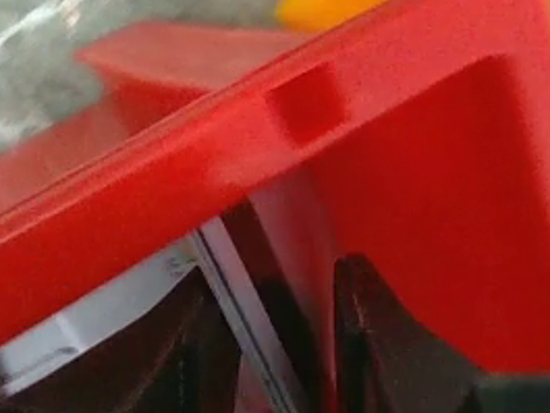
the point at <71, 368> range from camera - 3.8in.
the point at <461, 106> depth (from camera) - 4.4in.
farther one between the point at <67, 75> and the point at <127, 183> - The point at <67, 75>.
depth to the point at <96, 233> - 3.4in.
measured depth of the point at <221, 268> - 5.6in.
